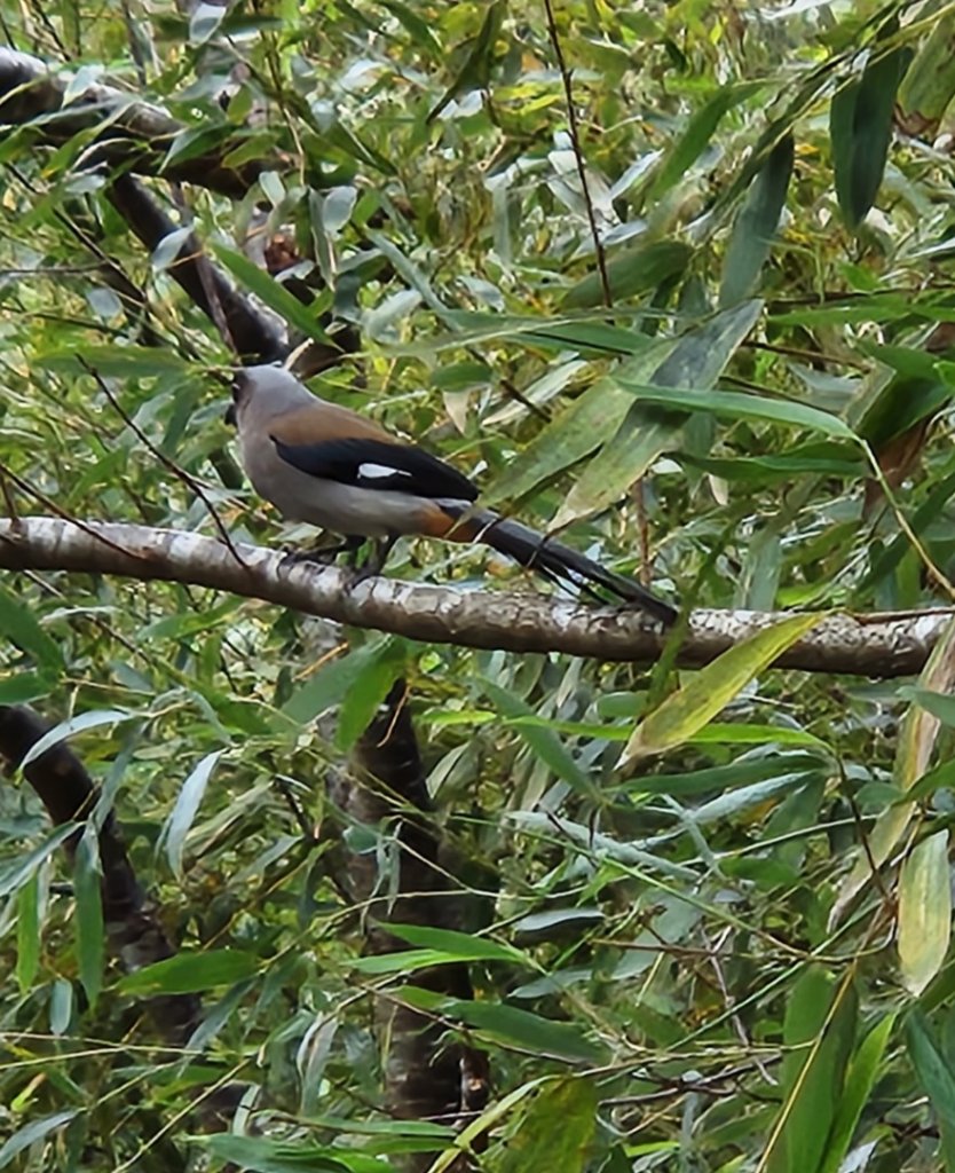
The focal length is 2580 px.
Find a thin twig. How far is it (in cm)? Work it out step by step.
Pixel: (165, 461)
Edge pixels: (81, 355), (243, 565)
Apparent span = sqrt((243 - 81)^2 + (565 - 355)^2) = 265 px
Actual span ≈ 18.1 cm
Depth = focal length * actual span / apparent span = 2580 * 18.1 / 265 = 176.2 cm
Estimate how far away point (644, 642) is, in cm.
160.4
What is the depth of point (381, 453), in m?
2.296
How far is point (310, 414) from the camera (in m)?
2.433
